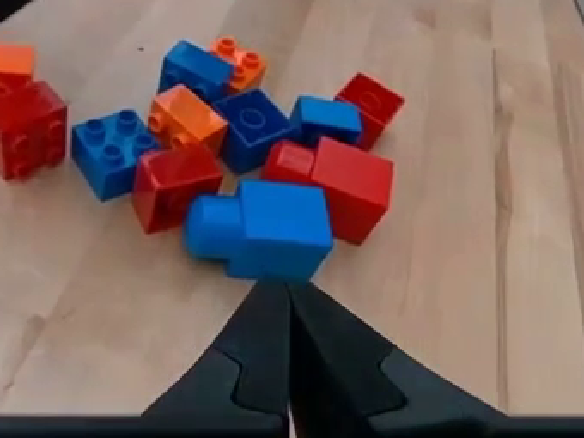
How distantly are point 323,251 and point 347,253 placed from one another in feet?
0.140

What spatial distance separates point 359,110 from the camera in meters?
0.303

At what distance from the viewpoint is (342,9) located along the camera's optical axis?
40.4 cm

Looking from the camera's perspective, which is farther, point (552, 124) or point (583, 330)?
point (552, 124)

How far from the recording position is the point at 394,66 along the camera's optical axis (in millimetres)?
382

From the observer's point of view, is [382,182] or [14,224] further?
[382,182]

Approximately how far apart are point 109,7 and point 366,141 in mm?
173

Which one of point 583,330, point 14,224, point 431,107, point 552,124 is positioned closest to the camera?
point 14,224

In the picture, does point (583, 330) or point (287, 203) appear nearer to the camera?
point (287, 203)

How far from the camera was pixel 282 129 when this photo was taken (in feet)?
0.905

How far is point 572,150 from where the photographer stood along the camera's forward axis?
38.9 cm

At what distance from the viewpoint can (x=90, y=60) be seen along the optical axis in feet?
0.953

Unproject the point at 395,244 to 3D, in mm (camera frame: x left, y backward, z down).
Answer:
(-51, -286, 13)

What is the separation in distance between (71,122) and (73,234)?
6.6 cm

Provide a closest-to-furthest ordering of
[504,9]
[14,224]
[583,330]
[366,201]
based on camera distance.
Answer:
[14,224] < [366,201] < [583,330] < [504,9]

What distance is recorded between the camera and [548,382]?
0.267 meters

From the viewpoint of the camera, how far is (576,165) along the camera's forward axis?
1.244 ft

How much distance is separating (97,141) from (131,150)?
15 mm

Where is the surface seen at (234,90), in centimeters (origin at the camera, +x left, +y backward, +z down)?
(3.1, -28.7, -6.7)

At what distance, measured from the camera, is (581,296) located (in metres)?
0.308

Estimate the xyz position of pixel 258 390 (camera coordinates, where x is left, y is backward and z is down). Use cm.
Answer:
(0.4, -6.3, 1.9)

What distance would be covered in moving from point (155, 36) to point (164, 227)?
0.453ft

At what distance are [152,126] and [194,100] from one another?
23mm
